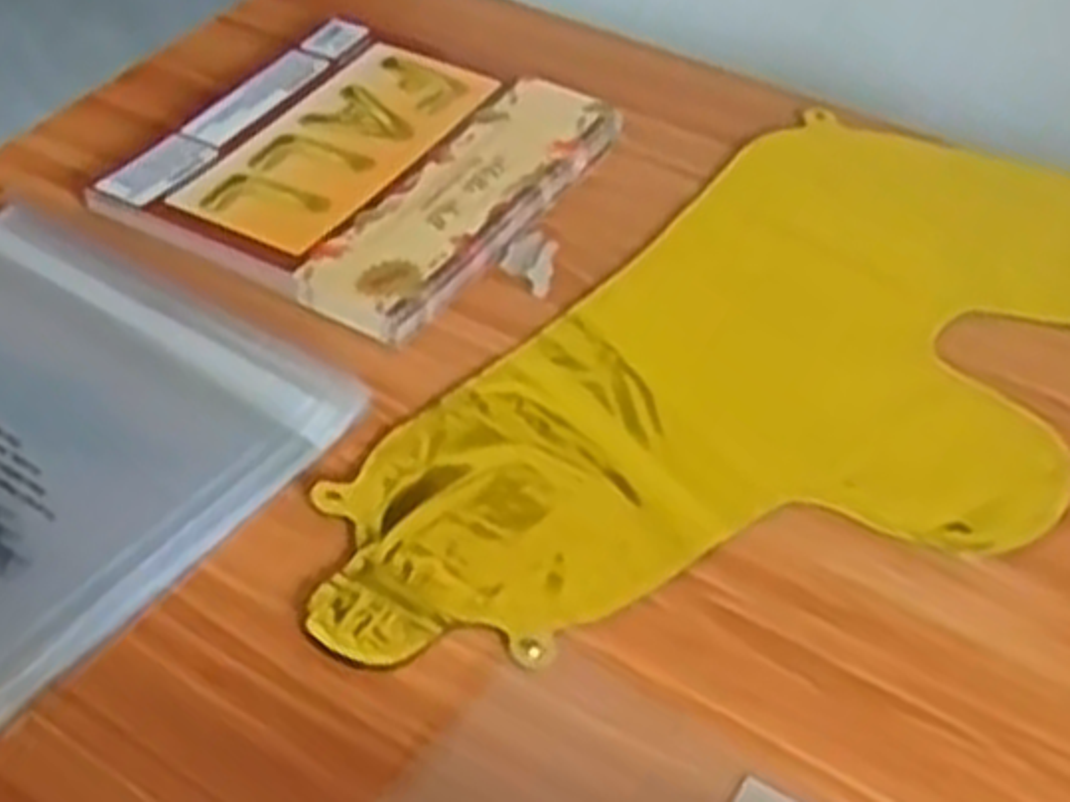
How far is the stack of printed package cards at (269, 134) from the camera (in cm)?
71.5
